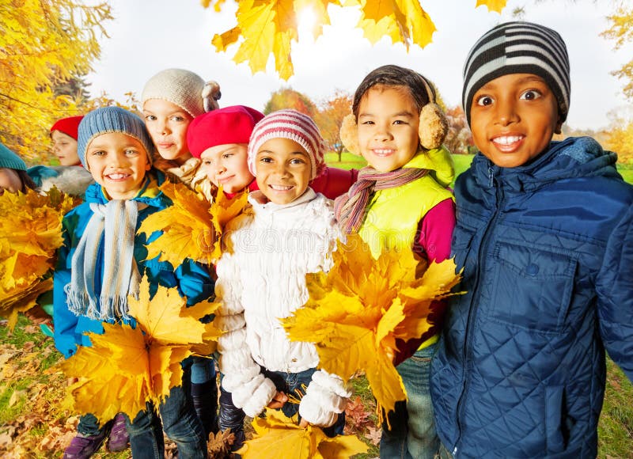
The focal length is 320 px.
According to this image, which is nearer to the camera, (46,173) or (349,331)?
(349,331)

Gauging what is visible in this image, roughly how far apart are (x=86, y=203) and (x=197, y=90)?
3.27 ft

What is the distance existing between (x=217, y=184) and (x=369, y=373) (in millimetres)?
1395

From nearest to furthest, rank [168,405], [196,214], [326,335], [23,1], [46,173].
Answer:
[326,335] < [196,214] < [168,405] < [46,173] < [23,1]

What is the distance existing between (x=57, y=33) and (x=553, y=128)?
607cm

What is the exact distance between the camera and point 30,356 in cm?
372

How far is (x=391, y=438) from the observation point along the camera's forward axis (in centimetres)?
174

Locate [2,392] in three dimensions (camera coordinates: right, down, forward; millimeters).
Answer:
(-3200, 1659, 3219)

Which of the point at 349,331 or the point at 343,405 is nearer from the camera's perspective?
the point at 349,331

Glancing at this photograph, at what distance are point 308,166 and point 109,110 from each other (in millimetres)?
1113

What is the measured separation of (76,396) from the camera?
1185 millimetres

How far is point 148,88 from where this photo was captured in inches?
80.3

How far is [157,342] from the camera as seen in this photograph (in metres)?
1.35

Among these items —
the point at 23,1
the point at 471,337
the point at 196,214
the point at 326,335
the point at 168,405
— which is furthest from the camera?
the point at 23,1

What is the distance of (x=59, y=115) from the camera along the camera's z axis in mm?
4426

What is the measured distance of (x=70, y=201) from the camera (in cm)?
189

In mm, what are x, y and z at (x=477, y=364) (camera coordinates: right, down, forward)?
(631, 529, 1236)

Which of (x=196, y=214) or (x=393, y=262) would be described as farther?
(x=196, y=214)

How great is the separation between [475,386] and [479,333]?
8.7 inches

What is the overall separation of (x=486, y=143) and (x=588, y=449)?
47.1 inches

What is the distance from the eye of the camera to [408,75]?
54.7 inches

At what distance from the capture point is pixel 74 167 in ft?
8.41

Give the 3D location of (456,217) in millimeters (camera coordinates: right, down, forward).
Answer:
(601, -52, 1350)
